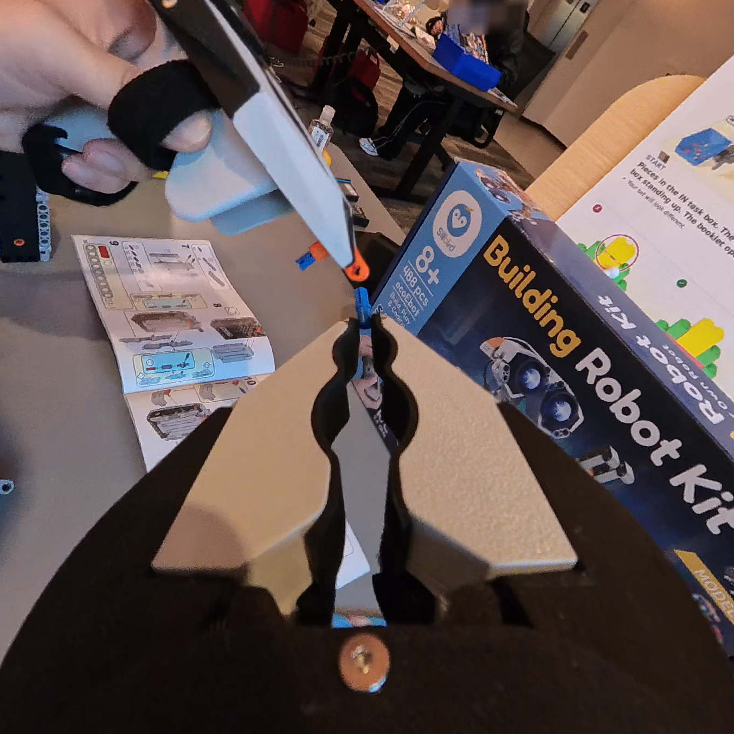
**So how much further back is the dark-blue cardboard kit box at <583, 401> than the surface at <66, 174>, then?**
Roughly 6.0 centimetres farther from the camera.

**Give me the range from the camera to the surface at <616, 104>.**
Roughly 34.8 centimetres from the viewpoint.

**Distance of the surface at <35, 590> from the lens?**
Estimated at 23.7 centimetres.

